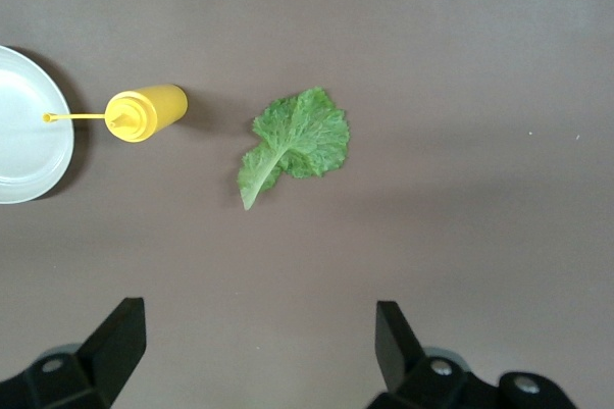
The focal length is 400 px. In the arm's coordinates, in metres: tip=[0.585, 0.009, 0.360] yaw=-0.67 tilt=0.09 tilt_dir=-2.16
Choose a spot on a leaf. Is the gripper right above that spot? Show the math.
Leaf: pixel (302, 129)
Going straight down, the gripper lands at: (276, 157)
Error right in the image ~ 0.033 m
Error up in the image ~ 0.034 m
Image right, in the arm's axes = (cos(yaw), sin(yaw)) = (cos(-0.67), sin(-0.67)) = (0.784, -0.621)
Image up, in the arm's axes = (-sin(yaw), cos(yaw)) = (0.621, 0.784)
Move = error right * image right + error up * image up = 0.033 * (0.784, -0.621) + 0.034 * (0.621, 0.784) = (0.047, 0.006) m
Target = tip + move = (0.585, 0.009) + (0.047, 0.006) = (0.632, 0.015) m
Length of the move = sqrt(0.047**2 + 0.006**2) = 0.047 m
Lined up (within 0.02 m)? 0.047 >= 0.02, so no
